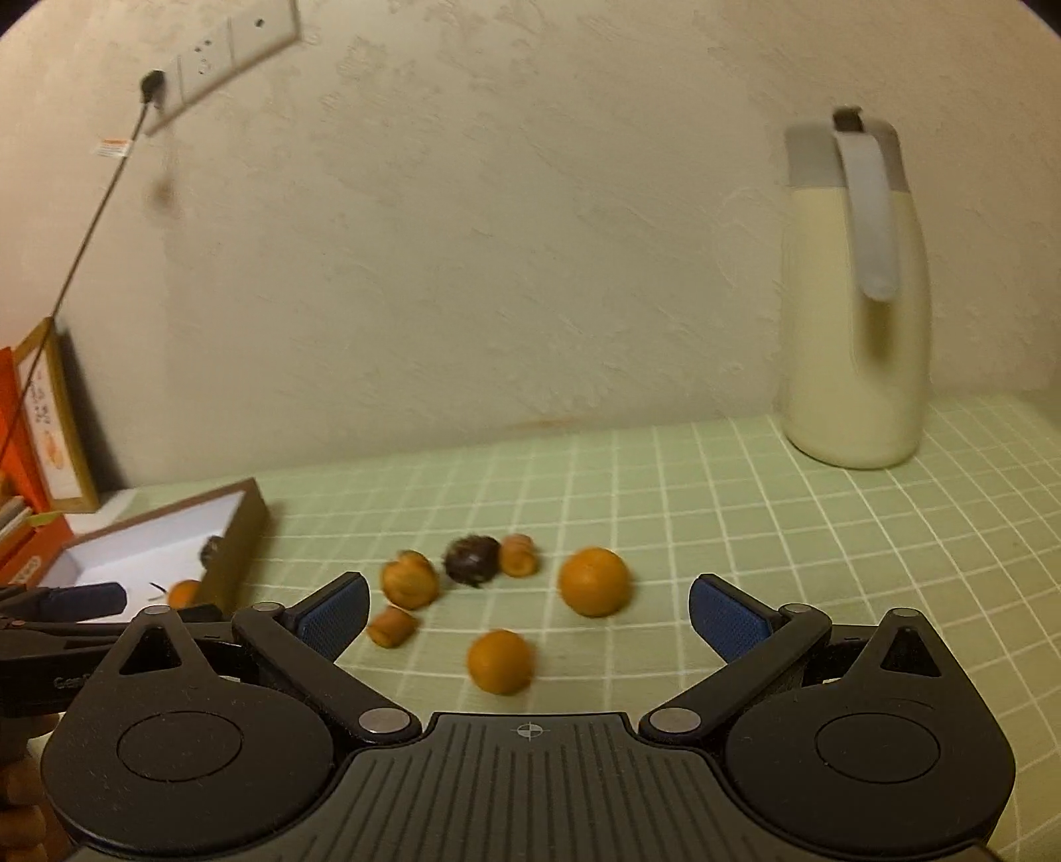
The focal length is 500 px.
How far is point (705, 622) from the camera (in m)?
0.119
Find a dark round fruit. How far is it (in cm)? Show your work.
Location: (473, 557)
Edge pixels: (443, 560), (498, 561)
Size in pixels = sqrt((498 - 443)^2 + (561 - 560)^2) = 55 px
Actual size ≈ 3.6 cm
Depth = focal length * actual size / size in pixels = 500 * 3.6 / 55 = 32.7 cm
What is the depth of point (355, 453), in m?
0.554
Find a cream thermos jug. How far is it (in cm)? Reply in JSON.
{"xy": [856, 312], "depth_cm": 27.6}
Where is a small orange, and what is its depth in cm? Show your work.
Location: (595, 575)
Edge pixels: (559, 591), (629, 573)
Size in pixels = sqrt((629 - 559)^2 + (591 - 573)^2) = 72 px
Actual size ≈ 3.9 cm
Depth = focal length * actual size / size in pixels = 500 * 3.9 / 72 = 27.1 cm
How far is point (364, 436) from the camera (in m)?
0.543
